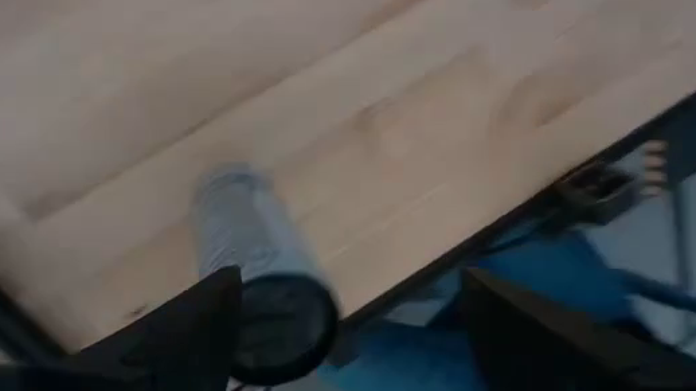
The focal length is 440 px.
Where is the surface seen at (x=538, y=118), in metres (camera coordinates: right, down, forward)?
(0.162, -0.065, 0.385)

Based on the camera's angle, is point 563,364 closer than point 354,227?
Yes

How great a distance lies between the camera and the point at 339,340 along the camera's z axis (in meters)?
0.383

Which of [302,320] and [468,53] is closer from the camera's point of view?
[302,320]

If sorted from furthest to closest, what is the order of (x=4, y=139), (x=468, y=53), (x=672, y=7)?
(x=672, y=7), (x=468, y=53), (x=4, y=139)

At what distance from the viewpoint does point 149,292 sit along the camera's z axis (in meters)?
0.308

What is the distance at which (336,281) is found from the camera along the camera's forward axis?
0.364m

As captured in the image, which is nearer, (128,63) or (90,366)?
(90,366)

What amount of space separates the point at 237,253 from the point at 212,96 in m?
0.135

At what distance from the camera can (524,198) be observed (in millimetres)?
410

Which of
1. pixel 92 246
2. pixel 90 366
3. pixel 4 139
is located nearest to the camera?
pixel 90 366

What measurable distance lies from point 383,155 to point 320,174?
52 millimetres

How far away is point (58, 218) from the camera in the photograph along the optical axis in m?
0.270

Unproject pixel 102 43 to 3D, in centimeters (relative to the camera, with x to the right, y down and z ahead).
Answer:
(-14.5, -9.0, 25.1)

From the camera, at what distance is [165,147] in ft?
0.925

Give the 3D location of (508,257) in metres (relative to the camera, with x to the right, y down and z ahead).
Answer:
(0.149, 0.058, 0.412)

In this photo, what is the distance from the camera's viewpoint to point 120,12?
249 millimetres

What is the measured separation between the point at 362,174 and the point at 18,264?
9.71 inches

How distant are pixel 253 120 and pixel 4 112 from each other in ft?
0.481

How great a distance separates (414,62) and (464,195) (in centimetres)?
12.4

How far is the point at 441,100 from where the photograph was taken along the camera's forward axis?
346mm

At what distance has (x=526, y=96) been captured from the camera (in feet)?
1.224

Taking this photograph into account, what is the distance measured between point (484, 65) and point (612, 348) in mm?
315
